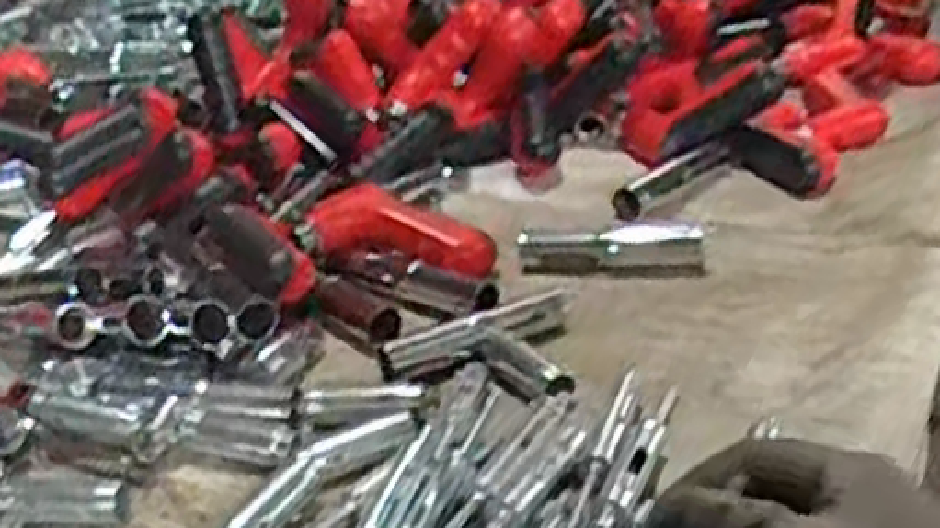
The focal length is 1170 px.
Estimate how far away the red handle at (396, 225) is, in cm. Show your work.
Edge pixels: (298, 227), (497, 253)
Physical size ≈ 14.1 cm
Apparent size = √((497 − 298)² + (253 − 227)²) = 201 px
Depth = focal length × physical size ÷ apparent size = 1170 × 14.1 ÷ 201 = 82.1 cm
